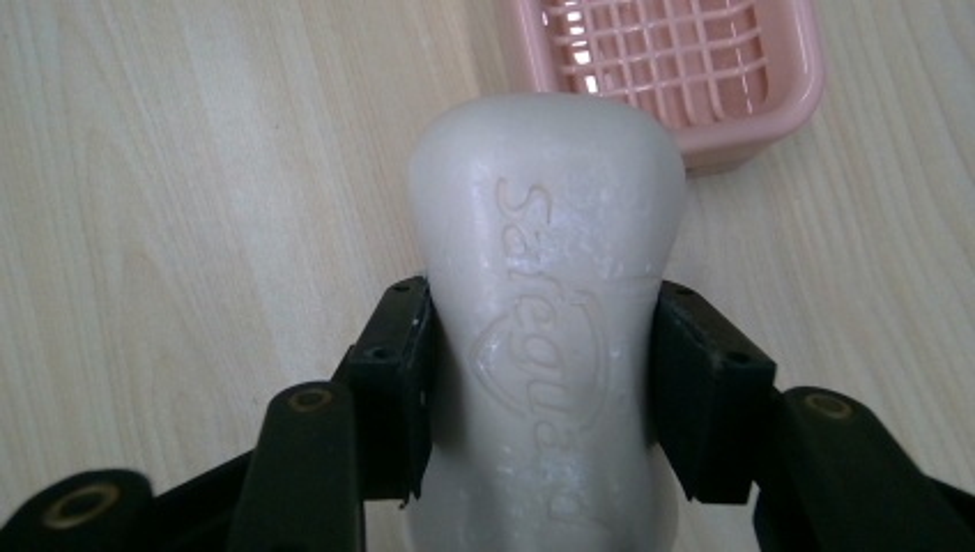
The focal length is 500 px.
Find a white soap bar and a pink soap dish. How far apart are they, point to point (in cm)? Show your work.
White soap bar: pixel (541, 311), depth ≈ 6.7 cm
Pink soap dish: pixel (677, 70), depth ≈ 16.1 cm
Offset in the image plane ≈ 9.0 cm
Depth offset = 16.1 − 6.7 = 9.4 cm
Distance = √(offset in the image plane² + depth offset²) = √(9.0² + 9.4²) = 13.0 cm
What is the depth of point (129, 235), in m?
0.17
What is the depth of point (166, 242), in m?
0.17
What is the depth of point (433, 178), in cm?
7.3
